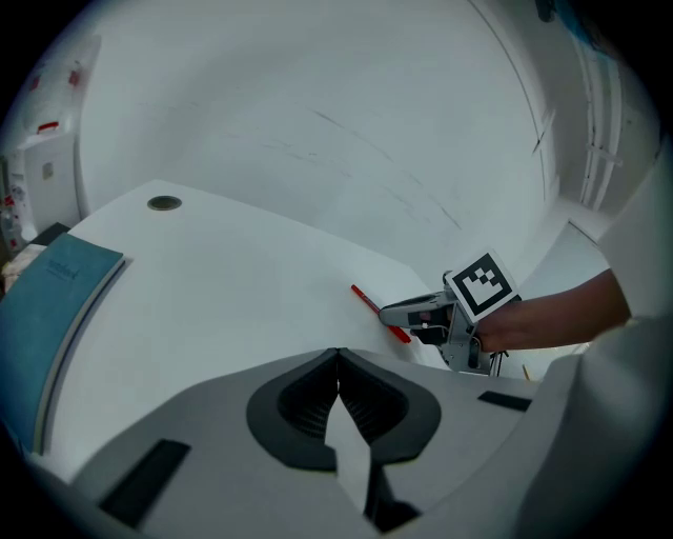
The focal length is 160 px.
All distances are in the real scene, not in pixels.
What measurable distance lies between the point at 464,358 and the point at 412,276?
0.443 metres

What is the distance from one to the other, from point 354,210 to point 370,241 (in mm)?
185

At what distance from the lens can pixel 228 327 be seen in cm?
13.9

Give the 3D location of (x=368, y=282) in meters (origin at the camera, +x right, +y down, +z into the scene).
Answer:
(0.073, 0.030, 0.356)

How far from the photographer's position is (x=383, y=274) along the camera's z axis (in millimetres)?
437

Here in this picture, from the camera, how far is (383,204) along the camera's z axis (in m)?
0.654

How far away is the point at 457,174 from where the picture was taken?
617 mm

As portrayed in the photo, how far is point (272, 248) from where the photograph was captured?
0.903ft

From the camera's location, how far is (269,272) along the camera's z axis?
0.229m

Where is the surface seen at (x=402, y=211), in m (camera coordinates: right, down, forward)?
(0.309, -0.275, 0.693)

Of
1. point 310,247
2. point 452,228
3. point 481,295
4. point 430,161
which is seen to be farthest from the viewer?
point 452,228

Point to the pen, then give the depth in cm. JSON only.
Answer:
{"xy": [368, 303], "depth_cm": 29.0}

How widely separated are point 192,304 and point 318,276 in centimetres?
19.3

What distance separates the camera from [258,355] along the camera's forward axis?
136mm

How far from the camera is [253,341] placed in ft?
0.472

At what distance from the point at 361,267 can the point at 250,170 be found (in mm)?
499

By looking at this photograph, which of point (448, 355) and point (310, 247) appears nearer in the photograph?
point (448, 355)

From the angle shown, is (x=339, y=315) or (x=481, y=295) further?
(x=339, y=315)
